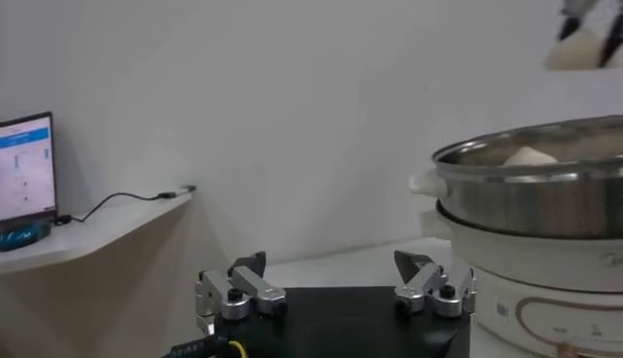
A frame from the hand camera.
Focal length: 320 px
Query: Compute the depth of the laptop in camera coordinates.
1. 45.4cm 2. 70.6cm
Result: 2
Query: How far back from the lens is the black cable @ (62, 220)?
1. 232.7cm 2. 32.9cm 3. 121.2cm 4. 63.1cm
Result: 4
